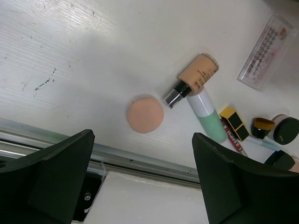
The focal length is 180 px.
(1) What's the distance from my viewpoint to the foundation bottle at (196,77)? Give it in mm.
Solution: 264 millimetres
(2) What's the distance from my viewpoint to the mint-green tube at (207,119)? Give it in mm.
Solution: 304 millimetres
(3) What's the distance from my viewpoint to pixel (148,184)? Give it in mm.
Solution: 346 millimetres
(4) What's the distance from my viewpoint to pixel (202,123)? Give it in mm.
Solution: 318 millimetres
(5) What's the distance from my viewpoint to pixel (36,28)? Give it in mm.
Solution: 215 millimetres
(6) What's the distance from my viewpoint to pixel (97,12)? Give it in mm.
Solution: 227 millimetres
